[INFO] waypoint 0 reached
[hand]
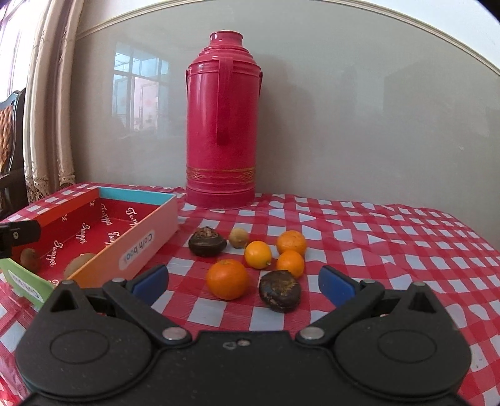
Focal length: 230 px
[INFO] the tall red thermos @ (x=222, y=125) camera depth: 369 millimeters.
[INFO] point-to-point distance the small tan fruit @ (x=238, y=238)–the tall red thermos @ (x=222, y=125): 191 millimeters.
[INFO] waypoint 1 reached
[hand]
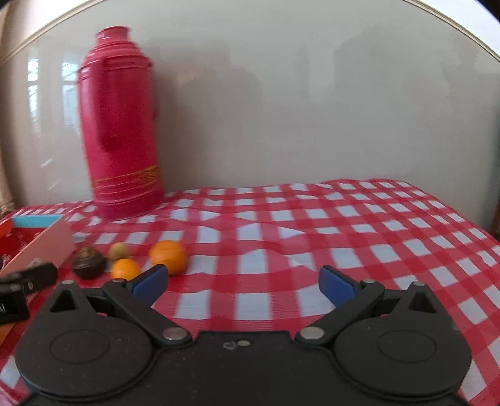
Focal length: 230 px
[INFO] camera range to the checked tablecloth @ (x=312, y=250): 261 millimeters.
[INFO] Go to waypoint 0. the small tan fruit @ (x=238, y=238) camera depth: 309 millimeters.
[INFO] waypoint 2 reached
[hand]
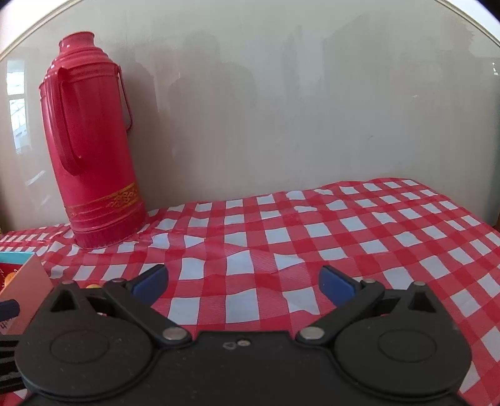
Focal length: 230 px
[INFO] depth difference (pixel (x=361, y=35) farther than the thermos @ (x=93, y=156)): 55 millimeters.
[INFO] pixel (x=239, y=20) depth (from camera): 322 millimeters.
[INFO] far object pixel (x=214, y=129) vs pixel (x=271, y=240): Pixel (x=214, y=129).
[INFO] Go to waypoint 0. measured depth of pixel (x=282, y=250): 280 millimeters.
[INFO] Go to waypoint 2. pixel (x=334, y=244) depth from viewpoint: 268 millimeters.
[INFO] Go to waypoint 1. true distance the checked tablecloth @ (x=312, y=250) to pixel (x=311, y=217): 93 millimeters.
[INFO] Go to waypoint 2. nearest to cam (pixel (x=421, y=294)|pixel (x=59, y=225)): Pixel (x=421, y=294).
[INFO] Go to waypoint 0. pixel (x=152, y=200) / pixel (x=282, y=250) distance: 213 millimeters.
